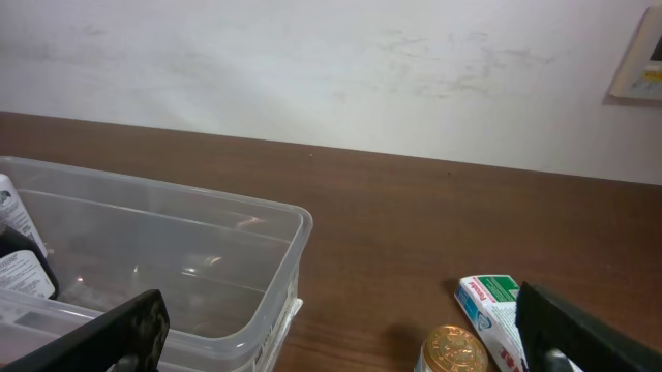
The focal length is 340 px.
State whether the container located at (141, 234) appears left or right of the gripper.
left
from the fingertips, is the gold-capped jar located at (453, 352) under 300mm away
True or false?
True
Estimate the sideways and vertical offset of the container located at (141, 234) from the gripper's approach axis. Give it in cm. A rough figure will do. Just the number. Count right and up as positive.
(-18, -10)
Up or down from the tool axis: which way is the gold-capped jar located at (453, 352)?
down
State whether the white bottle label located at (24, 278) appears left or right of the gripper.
left
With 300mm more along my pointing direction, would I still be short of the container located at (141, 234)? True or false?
False
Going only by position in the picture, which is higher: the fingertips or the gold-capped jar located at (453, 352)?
The fingertips
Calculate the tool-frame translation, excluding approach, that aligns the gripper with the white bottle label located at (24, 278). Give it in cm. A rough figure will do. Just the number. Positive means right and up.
(-24, -10)
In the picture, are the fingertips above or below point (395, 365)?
Above
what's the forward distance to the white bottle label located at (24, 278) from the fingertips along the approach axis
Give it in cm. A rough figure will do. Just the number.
13
